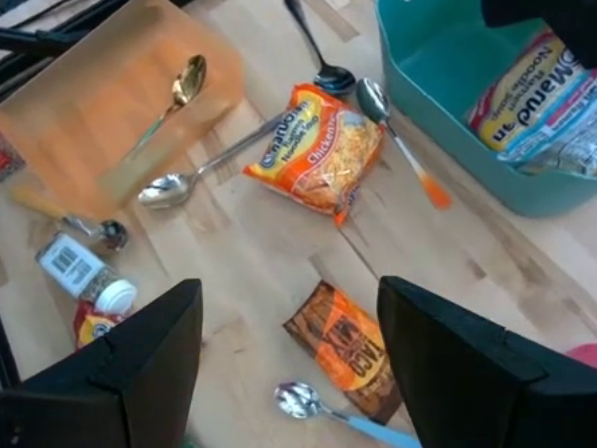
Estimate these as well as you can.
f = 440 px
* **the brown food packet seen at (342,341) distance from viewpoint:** 40 centimetres.
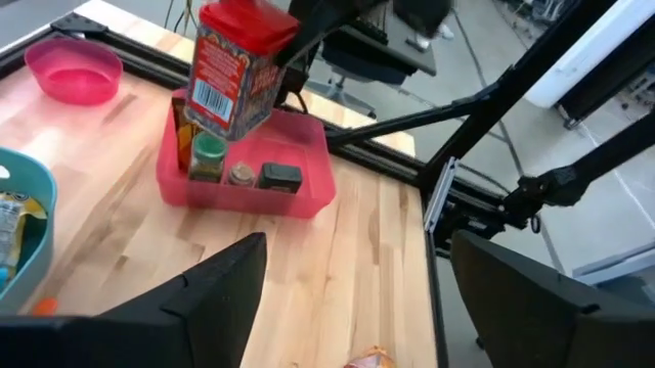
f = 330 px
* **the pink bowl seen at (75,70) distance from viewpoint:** 54 centimetres.
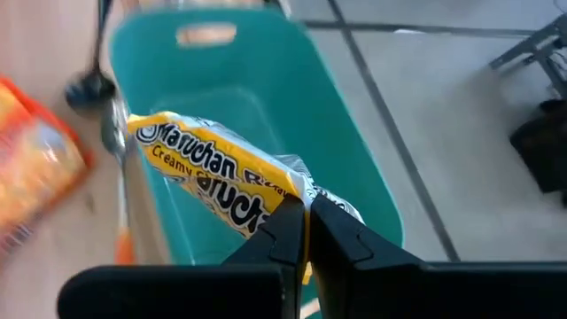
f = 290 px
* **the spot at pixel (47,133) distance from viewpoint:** 25 centimetres.
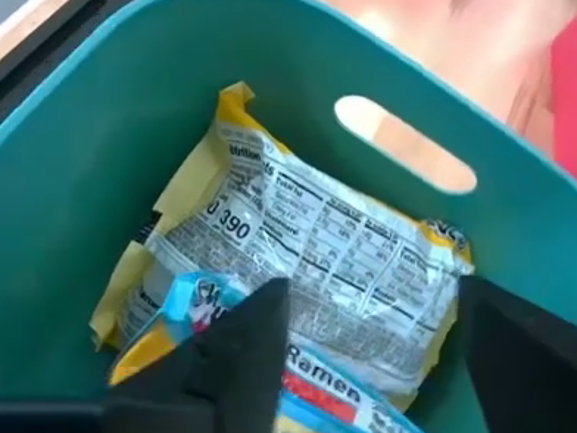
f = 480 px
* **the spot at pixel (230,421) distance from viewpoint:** 6 centimetres.
